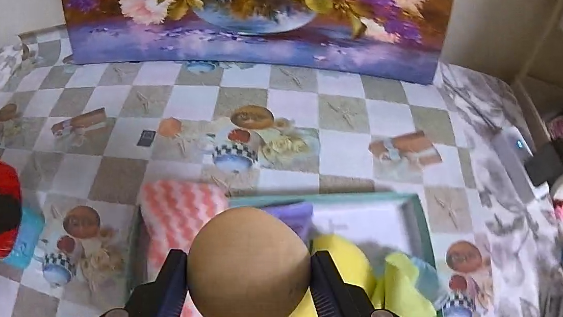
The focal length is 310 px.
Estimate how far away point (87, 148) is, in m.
0.379
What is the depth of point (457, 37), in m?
0.417
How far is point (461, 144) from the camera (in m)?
0.358
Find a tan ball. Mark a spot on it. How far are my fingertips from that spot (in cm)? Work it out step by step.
Where the fingertips would meet: pixel (247, 260), depth ~ 12.9 cm
Tan ball: pixel (249, 265), depth ~ 10.8 cm
Ahead = object depth - fingertip depth = 10.8 - 12.9 = -2.1 cm
Right of the fingertips ~ 0.0 cm
Down from the fingertips ~ -0.4 cm
Total distance = sqrt(ahead**2 + right**2 + down**2) = sqrt((-2.1)**2 + 0.0**2 + (-0.4)**2) = 2.1 cm
